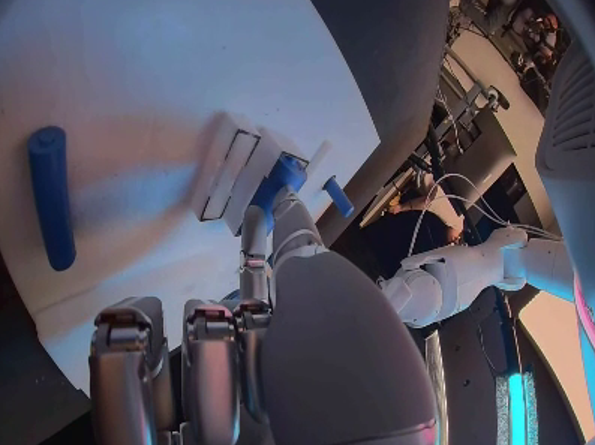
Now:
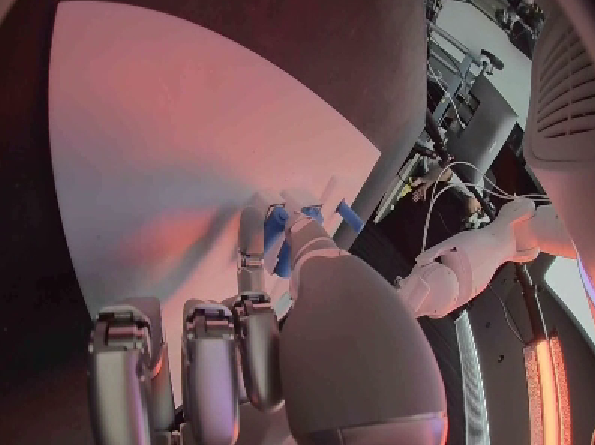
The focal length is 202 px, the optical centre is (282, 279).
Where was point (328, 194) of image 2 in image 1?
[318, 160]
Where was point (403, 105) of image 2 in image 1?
[411, 97]
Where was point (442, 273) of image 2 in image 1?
[427, 282]
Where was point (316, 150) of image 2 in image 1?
[312, 93]
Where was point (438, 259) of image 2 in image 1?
[424, 267]
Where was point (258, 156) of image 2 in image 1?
[235, 61]
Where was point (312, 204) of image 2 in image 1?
[296, 155]
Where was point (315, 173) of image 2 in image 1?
[307, 124]
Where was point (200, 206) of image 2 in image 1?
[145, 101]
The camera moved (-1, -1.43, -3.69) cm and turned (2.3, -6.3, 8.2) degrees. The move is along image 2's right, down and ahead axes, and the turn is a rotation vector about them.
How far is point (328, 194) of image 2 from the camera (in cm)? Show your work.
Same point in image 1: (318, 160)
Lens distortion: too large to triangulate
Depth by eye ≈ 22.1 cm
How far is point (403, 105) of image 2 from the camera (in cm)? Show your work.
Same point in image 1: (411, 97)
Lens distortion: too large to triangulate
Depth by eye ≈ 25.0 cm
